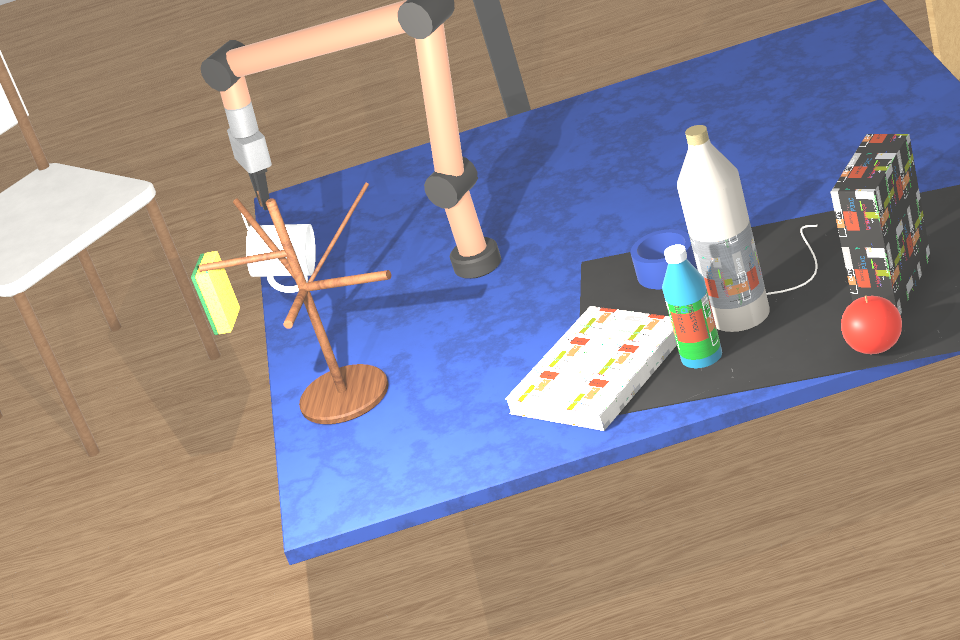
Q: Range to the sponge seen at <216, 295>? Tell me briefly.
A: 2.74m or so.
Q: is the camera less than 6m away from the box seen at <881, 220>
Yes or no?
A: yes
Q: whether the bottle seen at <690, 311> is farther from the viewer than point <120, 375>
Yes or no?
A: no
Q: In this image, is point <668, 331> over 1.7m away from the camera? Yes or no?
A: yes
